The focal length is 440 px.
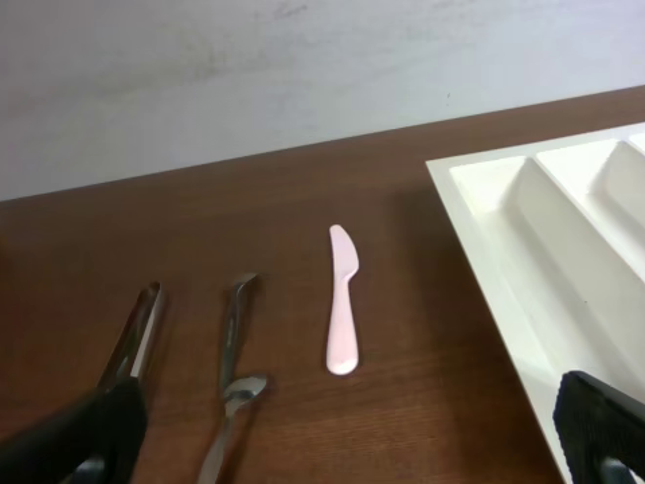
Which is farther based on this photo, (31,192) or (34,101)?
(31,192)

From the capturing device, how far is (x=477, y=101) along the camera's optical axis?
1.894 ft

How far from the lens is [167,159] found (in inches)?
24.72

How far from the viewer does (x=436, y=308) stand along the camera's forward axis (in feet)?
1.054

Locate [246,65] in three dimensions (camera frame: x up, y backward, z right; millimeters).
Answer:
(222, -555, -94)

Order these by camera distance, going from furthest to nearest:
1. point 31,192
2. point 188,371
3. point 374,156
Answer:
point 31,192 > point 374,156 > point 188,371

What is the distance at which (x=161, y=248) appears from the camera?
0.470m

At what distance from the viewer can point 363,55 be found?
1.794ft

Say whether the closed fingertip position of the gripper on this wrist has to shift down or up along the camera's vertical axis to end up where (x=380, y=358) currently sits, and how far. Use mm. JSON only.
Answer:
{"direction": "down", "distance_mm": 45}

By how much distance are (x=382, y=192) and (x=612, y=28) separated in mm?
373

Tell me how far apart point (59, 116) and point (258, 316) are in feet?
1.449

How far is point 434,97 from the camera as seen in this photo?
0.576 meters

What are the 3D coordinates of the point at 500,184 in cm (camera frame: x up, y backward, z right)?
(5.3, -39.2, 16.5)

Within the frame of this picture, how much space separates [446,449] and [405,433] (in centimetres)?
2.5

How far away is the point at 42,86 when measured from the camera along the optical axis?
0.576 m

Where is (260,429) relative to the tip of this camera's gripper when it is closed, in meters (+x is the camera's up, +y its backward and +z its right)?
(-0.082, -0.177, -0.044)

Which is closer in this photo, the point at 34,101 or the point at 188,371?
the point at 188,371

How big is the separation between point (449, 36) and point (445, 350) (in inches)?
16.34

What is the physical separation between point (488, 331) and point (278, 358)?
0.488ft

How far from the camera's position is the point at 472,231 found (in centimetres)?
31.3

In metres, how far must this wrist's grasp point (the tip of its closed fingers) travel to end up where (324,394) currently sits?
0.198

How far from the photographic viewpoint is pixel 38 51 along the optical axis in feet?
1.811

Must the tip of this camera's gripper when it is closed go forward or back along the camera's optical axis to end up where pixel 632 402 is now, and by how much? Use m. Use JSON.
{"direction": "back", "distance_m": 0.023}

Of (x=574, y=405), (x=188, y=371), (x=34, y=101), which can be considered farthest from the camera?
(x=34, y=101)

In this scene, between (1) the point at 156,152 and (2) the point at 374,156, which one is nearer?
(2) the point at 374,156

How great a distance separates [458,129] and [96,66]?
463mm

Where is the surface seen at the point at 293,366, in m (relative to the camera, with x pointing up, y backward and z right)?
(-0.087, -0.306, -0.020)
